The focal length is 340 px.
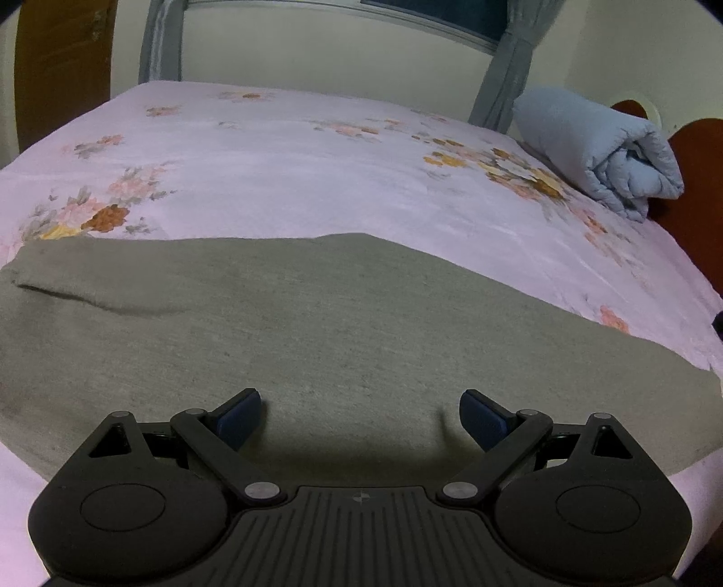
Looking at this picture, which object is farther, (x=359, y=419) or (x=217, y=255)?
(x=217, y=255)

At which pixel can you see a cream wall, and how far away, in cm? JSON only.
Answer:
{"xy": [316, 54], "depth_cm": 121.2}

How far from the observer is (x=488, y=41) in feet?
4.048

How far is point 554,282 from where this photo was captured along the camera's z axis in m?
0.358

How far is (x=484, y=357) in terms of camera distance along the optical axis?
23.8cm

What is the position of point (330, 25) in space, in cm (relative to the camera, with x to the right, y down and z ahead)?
(-15.3, -132.1, 112.3)

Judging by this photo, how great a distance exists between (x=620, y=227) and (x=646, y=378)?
2.071ft

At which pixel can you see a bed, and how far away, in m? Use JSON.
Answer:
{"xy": [280, 181], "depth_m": 0.387}

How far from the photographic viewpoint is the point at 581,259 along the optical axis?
1.427 ft

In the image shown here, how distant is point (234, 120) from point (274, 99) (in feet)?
0.948

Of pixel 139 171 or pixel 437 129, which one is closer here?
pixel 139 171

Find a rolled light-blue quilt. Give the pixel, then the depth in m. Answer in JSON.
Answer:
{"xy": [601, 149], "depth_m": 0.672}

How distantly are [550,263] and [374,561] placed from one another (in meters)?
0.440

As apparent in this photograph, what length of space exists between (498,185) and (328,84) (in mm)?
1202

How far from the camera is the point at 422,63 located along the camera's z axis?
51.16 inches

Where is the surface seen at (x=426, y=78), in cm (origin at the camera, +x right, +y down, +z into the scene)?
(31.2, -116.3, 135.4)

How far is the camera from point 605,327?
0.317 m

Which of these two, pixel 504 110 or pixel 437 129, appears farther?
pixel 504 110

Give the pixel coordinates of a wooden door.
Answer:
[63, 68]

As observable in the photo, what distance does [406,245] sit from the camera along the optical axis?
0.335 m

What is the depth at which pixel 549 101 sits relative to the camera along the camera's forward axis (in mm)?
864
